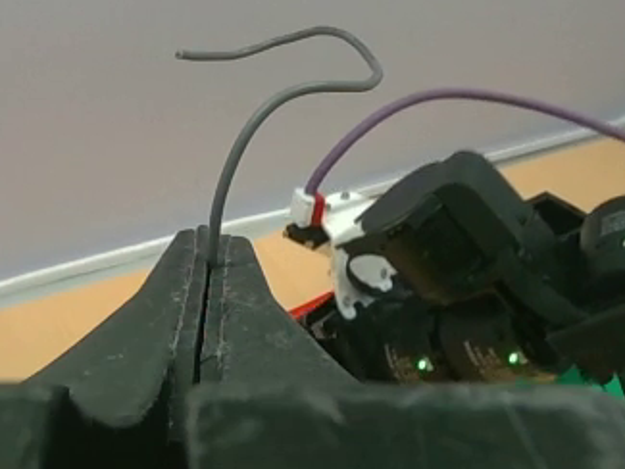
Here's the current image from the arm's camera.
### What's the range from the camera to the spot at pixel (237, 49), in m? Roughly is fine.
0.68 m.

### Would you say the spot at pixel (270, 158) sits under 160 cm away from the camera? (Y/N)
Y

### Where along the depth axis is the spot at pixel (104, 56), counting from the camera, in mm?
Depth: 615 mm.

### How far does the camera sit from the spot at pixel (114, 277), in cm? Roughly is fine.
About 70 cm.

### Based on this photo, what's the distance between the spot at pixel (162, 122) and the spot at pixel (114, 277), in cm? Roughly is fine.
Just about 15 cm.

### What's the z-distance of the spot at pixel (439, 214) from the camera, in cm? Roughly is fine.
Estimated at 36 cm.

